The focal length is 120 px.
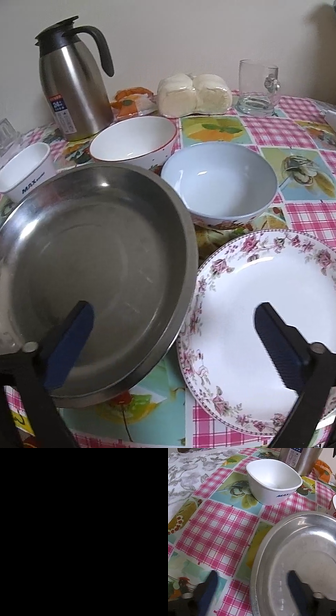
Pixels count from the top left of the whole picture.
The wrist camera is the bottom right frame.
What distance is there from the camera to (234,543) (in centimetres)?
20.2

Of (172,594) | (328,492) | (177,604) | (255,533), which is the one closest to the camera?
(177,604)

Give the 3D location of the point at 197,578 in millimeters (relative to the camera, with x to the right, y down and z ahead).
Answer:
(-88, 74, 165)

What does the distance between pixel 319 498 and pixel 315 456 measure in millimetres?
143

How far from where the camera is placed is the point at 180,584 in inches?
6.04

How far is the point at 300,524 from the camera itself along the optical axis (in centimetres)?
17.8

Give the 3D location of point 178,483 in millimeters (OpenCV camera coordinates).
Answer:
(-205, -141, 266)

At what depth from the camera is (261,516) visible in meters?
0.24

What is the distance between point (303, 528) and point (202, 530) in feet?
0.58

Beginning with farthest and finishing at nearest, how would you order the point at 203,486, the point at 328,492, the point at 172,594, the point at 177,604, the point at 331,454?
the point at 331,454, the point at 328,492, the point at 203,486, the point at 172,594, the point at 177,604

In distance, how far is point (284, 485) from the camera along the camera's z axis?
0.27 m

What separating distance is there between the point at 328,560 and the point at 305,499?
17.1 centimetres

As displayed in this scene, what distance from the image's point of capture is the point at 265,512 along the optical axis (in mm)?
241

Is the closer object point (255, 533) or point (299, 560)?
point (299, 560)

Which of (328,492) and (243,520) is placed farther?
(328,492)

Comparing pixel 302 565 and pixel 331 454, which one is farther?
pixel 331 454

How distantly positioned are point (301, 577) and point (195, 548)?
18.1 centimetres

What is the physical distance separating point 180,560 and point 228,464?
29.7 centimetres

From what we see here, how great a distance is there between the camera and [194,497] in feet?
0.80

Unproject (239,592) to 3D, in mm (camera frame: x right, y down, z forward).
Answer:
(-20, 92, 165)

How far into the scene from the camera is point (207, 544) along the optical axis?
19.5 centimetres

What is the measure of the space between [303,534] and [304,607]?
0.465ft

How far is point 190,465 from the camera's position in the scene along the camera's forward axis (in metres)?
0.31
